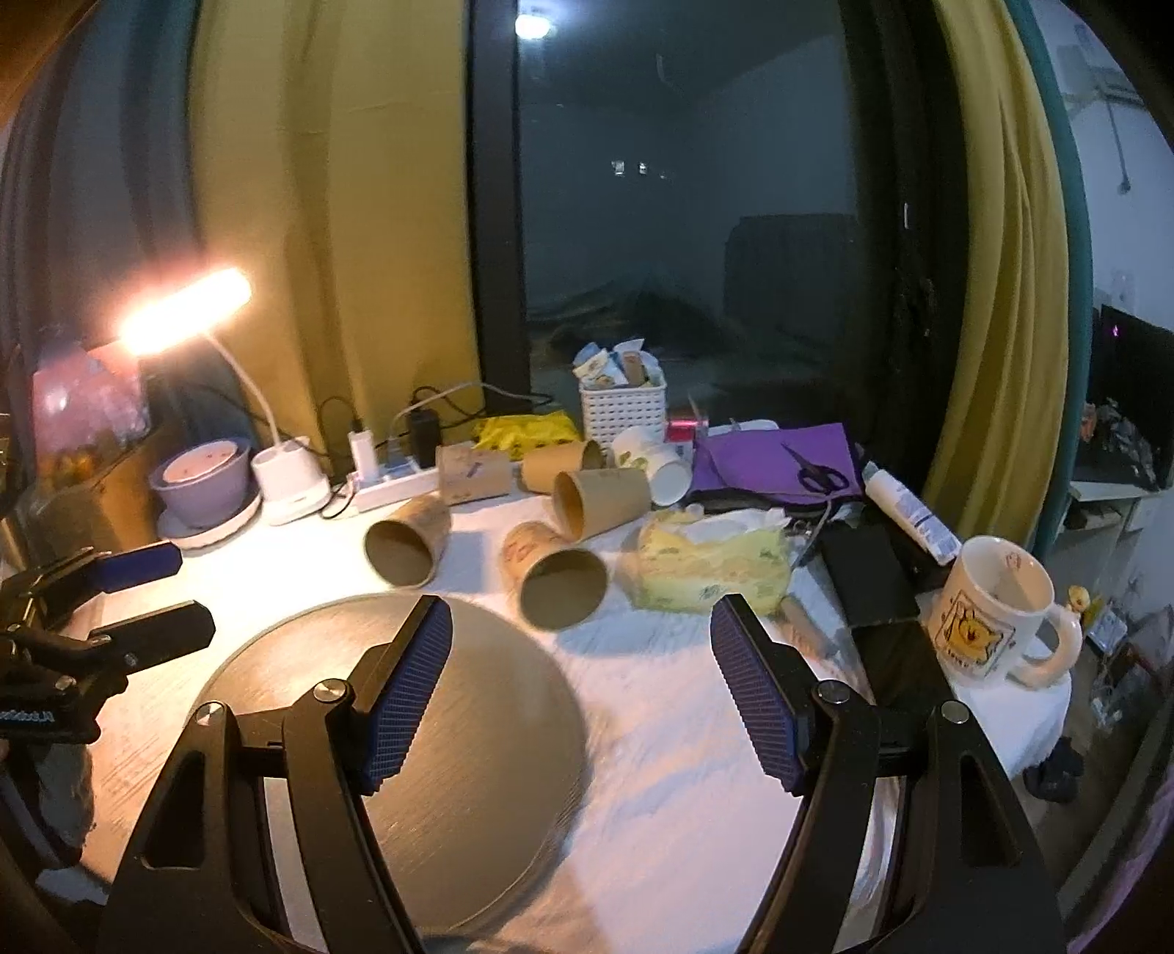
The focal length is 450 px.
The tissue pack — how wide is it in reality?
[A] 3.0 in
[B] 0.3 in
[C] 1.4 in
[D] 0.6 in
A
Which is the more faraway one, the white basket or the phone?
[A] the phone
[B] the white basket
B
